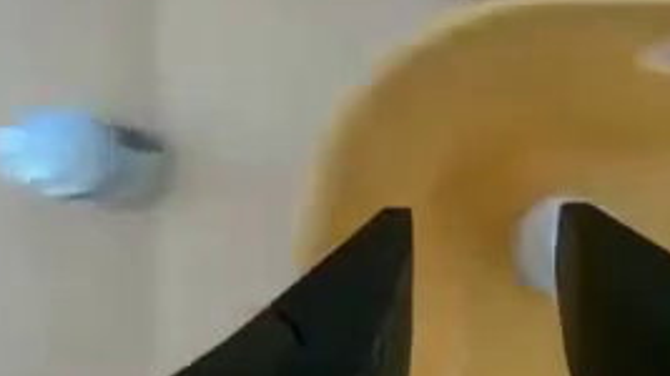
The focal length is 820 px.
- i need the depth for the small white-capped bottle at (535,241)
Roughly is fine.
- 0.17 m.
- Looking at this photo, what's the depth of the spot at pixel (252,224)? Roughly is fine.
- 0.20 m.
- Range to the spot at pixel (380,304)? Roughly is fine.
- 0.08 m.
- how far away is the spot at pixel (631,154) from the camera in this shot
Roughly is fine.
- 0.18 m.
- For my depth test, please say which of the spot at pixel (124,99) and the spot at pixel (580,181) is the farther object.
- The spot at pixel (124,99).
